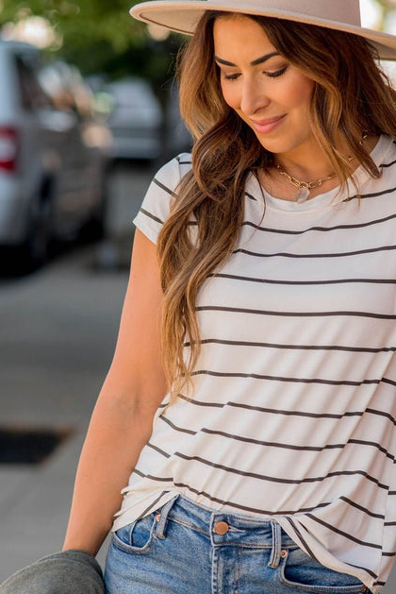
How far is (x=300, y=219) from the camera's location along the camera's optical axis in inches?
147

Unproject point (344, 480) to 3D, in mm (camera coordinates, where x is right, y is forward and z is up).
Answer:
(223, 3553, -278)

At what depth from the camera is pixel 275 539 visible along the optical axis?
3501mm

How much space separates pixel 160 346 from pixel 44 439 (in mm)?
7564

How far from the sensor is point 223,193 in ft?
12.5

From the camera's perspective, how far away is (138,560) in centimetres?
370

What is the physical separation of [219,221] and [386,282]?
12.2 inches

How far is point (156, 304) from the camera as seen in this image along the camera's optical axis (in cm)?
383

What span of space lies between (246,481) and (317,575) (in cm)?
18

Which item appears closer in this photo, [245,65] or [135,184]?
[245,65]

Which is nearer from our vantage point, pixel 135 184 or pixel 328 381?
pixel 328 381

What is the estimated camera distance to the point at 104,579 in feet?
12.7

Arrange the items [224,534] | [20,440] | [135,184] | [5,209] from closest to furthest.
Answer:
[224,534] < [20,440] < [5,209] < [135,184]

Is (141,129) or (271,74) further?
(141,129)

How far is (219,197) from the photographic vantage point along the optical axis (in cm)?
378

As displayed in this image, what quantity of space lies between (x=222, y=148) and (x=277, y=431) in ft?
1.99

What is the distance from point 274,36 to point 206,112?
16.4 inches

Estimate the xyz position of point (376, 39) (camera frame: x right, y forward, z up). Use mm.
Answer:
(284, 3723, 409)

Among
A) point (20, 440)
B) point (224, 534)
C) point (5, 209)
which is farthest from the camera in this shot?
point (5, 209)

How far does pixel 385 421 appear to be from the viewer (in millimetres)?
3606

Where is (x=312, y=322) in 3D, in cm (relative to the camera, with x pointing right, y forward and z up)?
(17, 355, -4)

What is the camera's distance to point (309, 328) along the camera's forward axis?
11.7ft

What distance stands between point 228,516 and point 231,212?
1.65 feet
